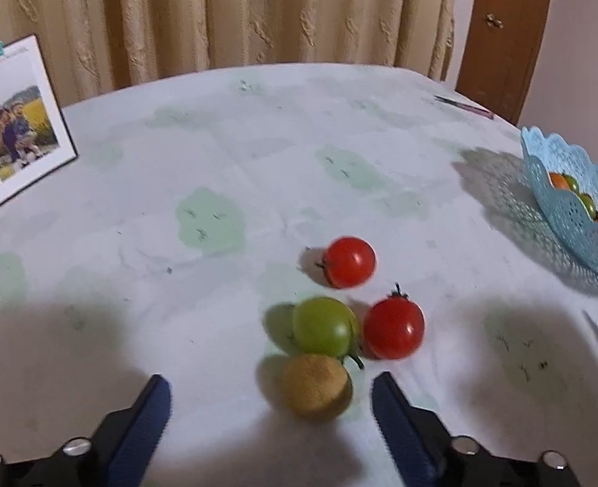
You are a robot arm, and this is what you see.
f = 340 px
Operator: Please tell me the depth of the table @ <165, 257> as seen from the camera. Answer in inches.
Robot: That's 7.3 inches.
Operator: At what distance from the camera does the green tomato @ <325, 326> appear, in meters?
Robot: 0.134 meters or so.
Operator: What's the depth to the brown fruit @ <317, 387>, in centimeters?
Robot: Approximately 11.4 centimeters.
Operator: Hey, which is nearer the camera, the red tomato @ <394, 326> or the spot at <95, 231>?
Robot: Going with the red tomato @ <394, 326>.
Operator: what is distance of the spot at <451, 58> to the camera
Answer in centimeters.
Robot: About 126.1 centimeters.
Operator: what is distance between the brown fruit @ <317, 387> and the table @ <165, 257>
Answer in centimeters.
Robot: 11.8 centimeters
